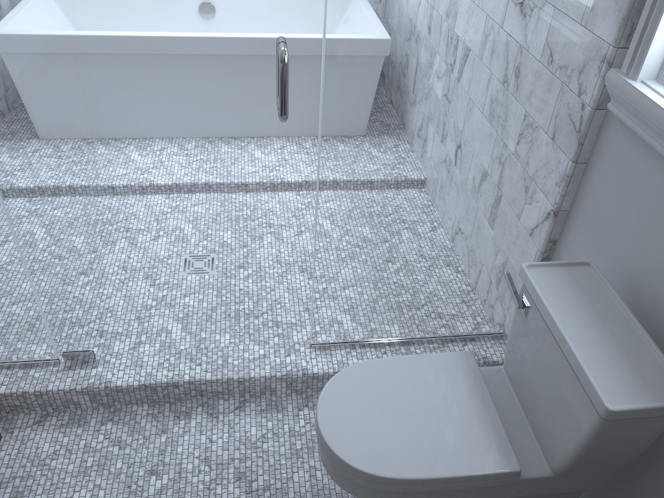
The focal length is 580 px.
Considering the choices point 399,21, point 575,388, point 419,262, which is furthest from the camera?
point 399,21

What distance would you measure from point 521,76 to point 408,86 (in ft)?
3.49

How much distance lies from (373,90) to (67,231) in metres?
2.51

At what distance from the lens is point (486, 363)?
2002mm

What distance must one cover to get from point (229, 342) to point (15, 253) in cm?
147

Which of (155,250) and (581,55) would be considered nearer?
(155,250)

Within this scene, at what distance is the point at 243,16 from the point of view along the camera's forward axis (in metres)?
4.83

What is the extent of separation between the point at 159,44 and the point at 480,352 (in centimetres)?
326

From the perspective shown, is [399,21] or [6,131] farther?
[399,21]

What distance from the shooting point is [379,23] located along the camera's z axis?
4.70 metres

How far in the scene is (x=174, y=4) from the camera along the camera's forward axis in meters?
4.70

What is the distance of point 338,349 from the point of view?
2.01 meters

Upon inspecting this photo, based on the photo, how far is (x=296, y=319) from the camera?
138 inches

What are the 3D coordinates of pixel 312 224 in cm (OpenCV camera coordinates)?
(-13, -17, 392)

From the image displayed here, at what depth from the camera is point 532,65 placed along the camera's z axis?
3964 millimetres

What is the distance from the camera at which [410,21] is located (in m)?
4.81

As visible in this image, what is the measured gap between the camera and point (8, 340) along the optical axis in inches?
132

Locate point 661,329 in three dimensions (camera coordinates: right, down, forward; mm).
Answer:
(769, 187, 1341)

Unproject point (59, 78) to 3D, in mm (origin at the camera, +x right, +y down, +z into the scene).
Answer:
(-1923, -1205, 4056)

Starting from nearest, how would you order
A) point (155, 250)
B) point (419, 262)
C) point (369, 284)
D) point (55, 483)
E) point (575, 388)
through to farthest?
point (575, 388), point (55, 483), point (155, 250), point (369, 284), point (419, 262)

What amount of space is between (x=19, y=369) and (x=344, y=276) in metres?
2.21

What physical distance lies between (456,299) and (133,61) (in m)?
2.87

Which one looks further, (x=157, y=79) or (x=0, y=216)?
(x=157, y=79)
